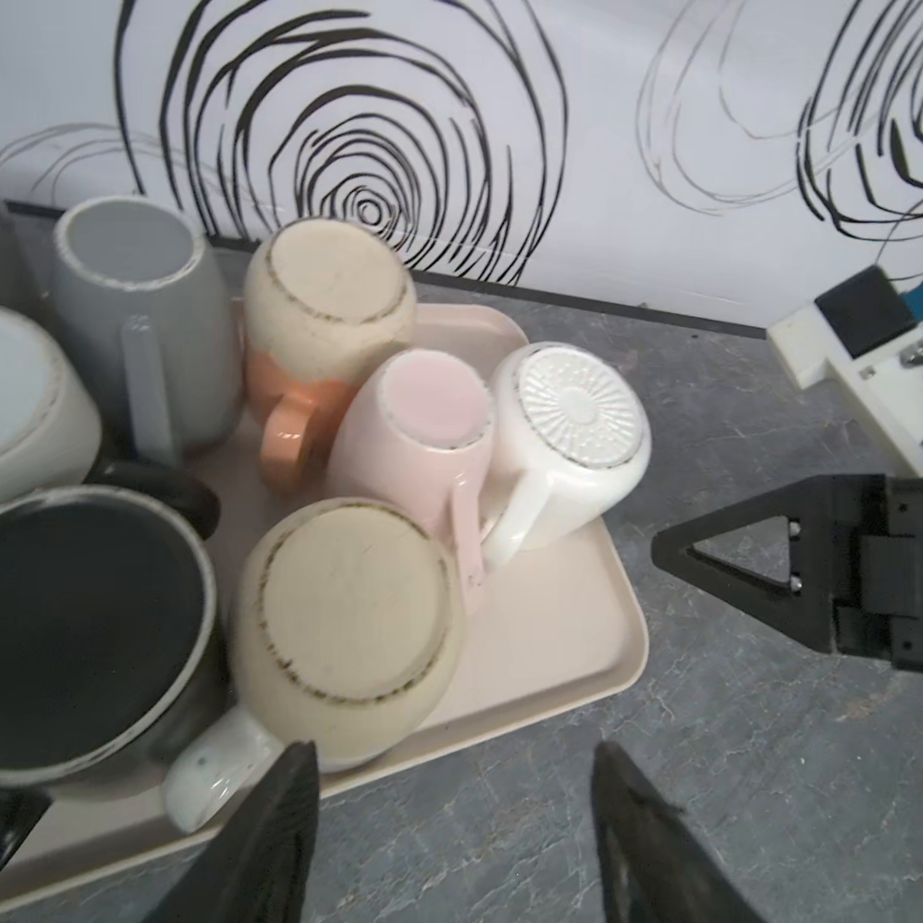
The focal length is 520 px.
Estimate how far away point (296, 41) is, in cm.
31.8
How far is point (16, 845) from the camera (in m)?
0.175
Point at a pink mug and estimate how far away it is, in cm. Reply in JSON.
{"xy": [416, 424], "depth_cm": 21.1}
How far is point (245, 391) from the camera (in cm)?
29.8
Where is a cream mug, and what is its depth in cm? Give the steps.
Pixel: (345, 616)
Edges: (228, 645), (423, 719)
Apparent size = √((423 − 228)² + (719 − 645)²) = 209 px
True size ≈ 6.8 cm
Distance = focal length × true size ÷ apparent size = 520 × 6.8 ÷ 209 = 16.9 cm
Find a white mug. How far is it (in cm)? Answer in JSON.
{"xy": [572, 408], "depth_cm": 26.6}
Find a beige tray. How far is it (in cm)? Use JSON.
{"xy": [568, 639], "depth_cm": 29.9}
